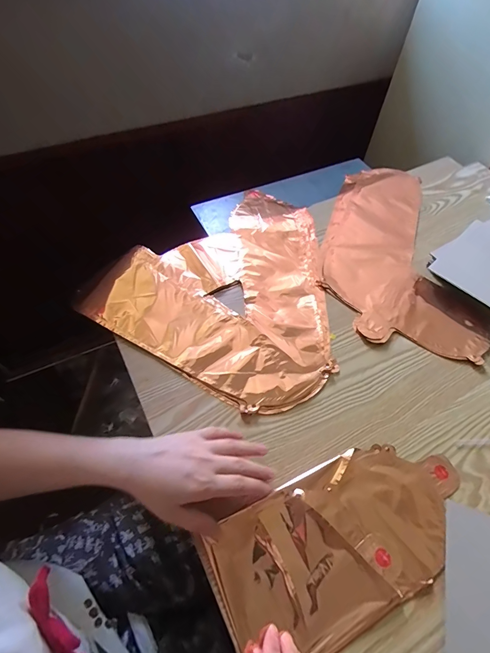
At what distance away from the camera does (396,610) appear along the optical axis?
0.324 meters

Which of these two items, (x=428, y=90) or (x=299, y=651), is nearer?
(x=299, y=651)

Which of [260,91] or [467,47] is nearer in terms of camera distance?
[467,47]

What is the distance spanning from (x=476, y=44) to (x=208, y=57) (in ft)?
2.101

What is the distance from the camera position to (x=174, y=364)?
1.472ft

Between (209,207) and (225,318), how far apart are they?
0.283m

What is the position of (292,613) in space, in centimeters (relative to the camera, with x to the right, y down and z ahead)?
(4.4, 26.8, 31.6)

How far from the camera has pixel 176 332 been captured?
0.474 m

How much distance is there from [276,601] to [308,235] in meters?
0.506

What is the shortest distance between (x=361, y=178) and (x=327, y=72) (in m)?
0.572

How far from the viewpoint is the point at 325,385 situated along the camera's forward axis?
0.443 m

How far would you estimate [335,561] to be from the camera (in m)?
0.336

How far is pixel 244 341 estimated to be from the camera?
467mm

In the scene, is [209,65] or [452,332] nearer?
[452,332]

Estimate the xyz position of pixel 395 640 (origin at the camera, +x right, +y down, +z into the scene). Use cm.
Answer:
(13.8, 28.8, 31.2)

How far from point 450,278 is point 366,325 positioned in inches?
6.79

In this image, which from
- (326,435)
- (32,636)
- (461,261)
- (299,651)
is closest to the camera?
(32,636)

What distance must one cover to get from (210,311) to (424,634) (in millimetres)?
417

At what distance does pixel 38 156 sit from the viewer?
28.62 inches

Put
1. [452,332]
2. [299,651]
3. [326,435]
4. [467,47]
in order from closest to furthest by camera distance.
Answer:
[299,651] < [326,435] < [452,332] < [467,47]

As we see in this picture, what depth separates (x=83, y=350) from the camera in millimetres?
1353

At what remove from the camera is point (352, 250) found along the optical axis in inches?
23.02

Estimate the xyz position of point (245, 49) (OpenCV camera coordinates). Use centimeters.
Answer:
(0.0, -69.2, 85.2)
